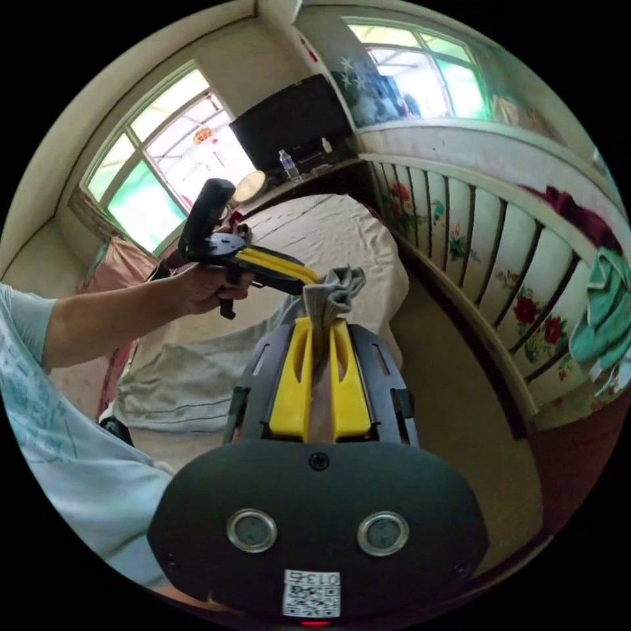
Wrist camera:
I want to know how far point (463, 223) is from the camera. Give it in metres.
roughly 0.577 m

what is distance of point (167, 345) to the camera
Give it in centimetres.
roughly 53.4 cm

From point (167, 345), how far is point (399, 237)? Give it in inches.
roughly 62.6 in

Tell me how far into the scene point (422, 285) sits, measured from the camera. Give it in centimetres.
roughly 131.4 cm

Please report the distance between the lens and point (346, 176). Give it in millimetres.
roughly 1158 mm

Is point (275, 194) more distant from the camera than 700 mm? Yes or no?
yes

